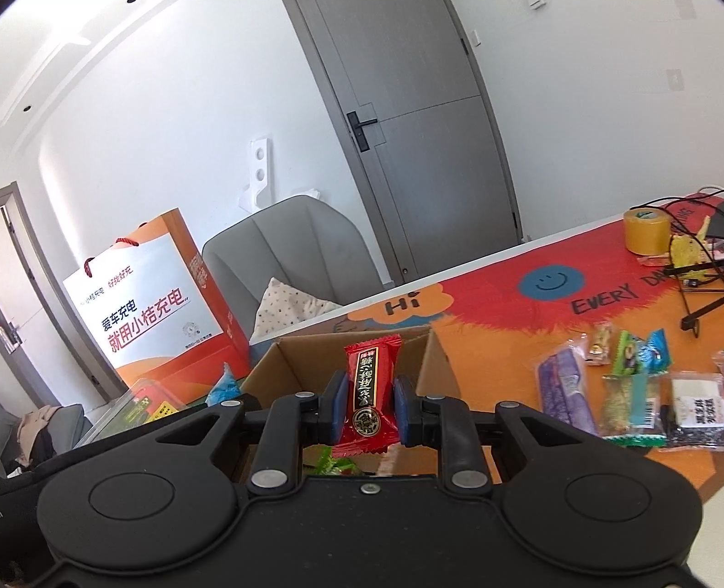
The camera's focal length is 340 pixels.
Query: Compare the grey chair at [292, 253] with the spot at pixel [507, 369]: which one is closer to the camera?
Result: spot at pixel [507, 369]
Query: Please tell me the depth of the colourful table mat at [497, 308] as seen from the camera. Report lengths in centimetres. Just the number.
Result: 40.7
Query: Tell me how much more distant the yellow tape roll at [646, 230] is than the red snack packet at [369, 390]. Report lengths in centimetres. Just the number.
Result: 21.8
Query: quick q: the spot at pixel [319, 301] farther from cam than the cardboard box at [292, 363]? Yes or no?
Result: Yes
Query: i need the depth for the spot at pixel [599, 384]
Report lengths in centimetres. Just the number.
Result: 24.5
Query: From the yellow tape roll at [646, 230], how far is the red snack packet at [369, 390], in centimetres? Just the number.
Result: 46.3
